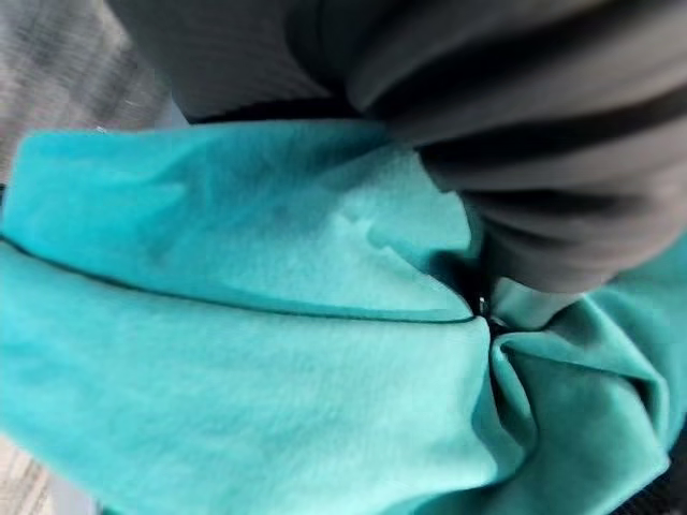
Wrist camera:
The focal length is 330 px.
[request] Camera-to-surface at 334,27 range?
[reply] Estimated at 2.7 inches.
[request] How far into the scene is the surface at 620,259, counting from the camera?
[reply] That's 3.3 inches.
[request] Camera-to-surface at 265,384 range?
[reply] 2.8 inches or so.
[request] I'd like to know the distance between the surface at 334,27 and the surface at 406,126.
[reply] Straight line: 0.9 inches.
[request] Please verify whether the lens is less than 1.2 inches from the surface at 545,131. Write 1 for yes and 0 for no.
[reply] 0
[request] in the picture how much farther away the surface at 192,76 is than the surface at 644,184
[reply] by 0.8 inches
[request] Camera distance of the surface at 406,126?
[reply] Maybe 2.8 inches.
